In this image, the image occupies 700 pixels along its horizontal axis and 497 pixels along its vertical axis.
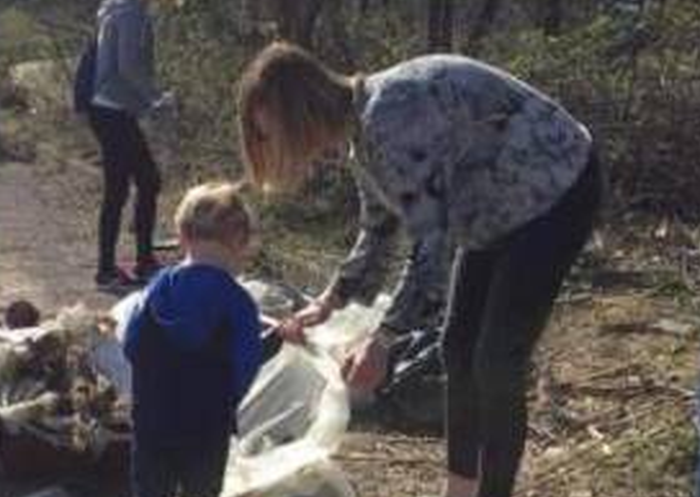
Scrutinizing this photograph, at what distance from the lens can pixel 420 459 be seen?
478 centimetres

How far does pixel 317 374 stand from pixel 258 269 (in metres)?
3.20

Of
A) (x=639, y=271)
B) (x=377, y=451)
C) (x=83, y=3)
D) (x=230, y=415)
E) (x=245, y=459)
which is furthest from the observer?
(x=83, y=3)

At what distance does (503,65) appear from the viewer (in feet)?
30.5

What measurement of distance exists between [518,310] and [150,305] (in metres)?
0.92

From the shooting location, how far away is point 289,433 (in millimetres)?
4265

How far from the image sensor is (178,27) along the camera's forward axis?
13.0 m

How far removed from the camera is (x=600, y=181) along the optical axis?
3.60 meters

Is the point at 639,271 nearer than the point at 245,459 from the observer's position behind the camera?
No

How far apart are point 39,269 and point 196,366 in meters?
4.93

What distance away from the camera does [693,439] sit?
15.0ft

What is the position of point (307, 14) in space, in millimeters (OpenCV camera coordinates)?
(-374, -1993, 12170)

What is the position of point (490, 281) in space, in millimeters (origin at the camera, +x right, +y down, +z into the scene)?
(350, 87, 3609)

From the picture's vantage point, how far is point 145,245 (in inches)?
297

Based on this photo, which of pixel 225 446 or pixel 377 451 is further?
pixel 377 451

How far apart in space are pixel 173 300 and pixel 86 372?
1521 mm

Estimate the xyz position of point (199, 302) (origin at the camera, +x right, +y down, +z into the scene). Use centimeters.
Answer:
(-34, 12, 318)

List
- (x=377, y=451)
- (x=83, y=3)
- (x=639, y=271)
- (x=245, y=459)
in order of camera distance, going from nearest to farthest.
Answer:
1. (x=245, y=459)
2. (x=377, y=451)
3. (x=639, y=271)
4. (x=83, y=3)

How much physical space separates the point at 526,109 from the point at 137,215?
14.3 ft

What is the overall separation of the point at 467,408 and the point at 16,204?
7387 millimetres

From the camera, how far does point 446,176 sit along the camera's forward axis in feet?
11.0

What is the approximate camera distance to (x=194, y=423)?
326 cm

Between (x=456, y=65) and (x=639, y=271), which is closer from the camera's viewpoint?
(x=456, y=65)
